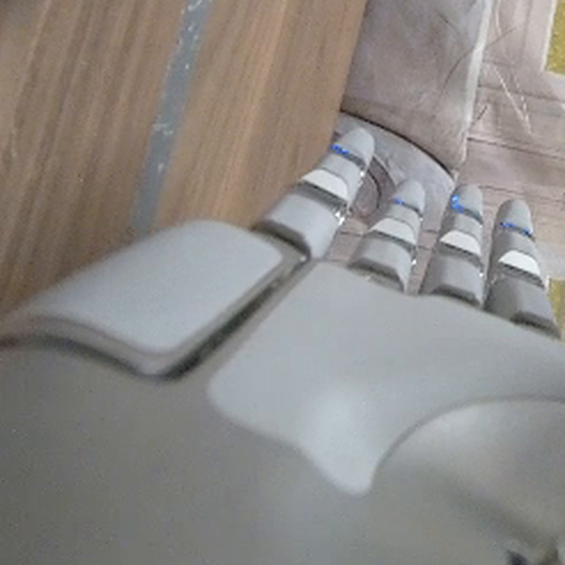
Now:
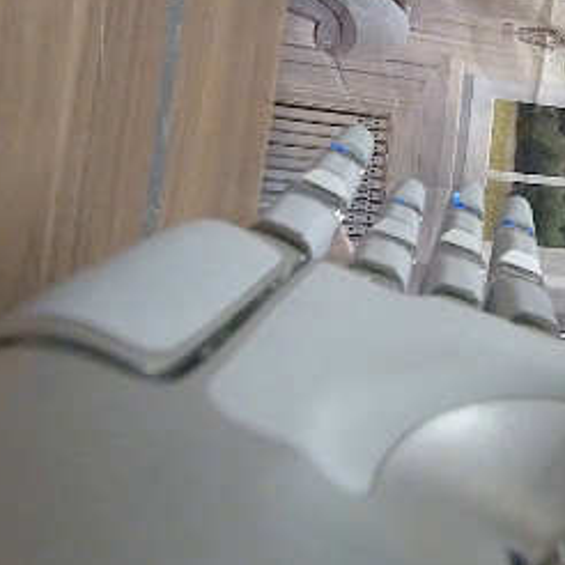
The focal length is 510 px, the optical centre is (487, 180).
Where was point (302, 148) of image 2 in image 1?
hidden
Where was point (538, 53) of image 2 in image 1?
out of view
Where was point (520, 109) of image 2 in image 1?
out of view
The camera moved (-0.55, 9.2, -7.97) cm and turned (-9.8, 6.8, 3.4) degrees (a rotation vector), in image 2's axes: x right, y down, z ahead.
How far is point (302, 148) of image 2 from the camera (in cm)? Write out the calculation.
In image 1: hidden, so can't triangulate
Estimated depth ≈ 57.4 cm
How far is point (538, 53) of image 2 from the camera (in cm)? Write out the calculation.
In image 1: out of view, so can't triangulate
Estimated depth ≈ 61.3 cm
